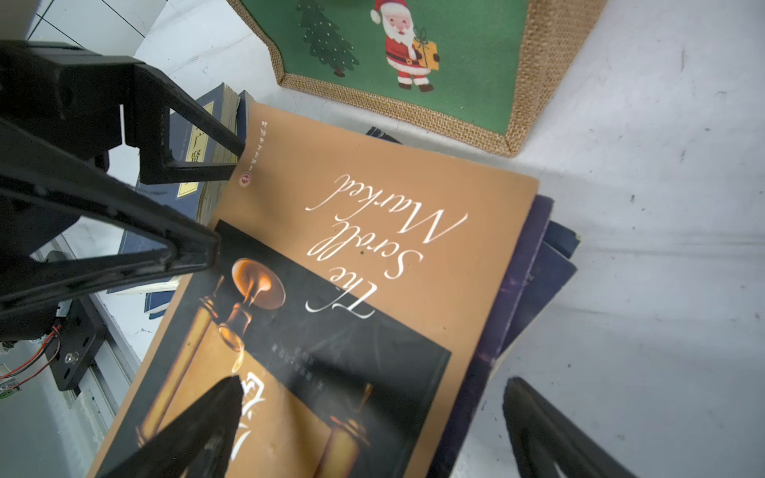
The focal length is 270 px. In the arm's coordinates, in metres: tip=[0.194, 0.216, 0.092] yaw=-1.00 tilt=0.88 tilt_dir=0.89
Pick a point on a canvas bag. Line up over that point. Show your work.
Canvas bag: at (455, 67)
Going straight down, the gripper lands at: (374, 390)
Gap right in the picture ≈ 0.042 m
Gap up in the picture ≈ 0.163 m
Picture right, in the arm's axes = (cos(yaw), sin(yaw)) = (cos(-1.00), sin(-1.00)) = (0.540, -0.841)
Picture up, in the arm's axes = (-sin(yaw), cos(yaw)) = (0.841, 0.540)
Move = gap right × picture right + gap up × picture up = 0.042 × (0.540, -0.841) + 0.163 × (0.841, 0.540) = (0.160, 0.053) m
New position = tip + move = (0.194, 0.216) + (0.160, 0.053) = (0.354, 0.269) m
Length of the move = √(0.160² + 0.053²) = 0.169 m
Lined up to begin with (within 0.02 m)? 0.169 ≥ 0.02, so no
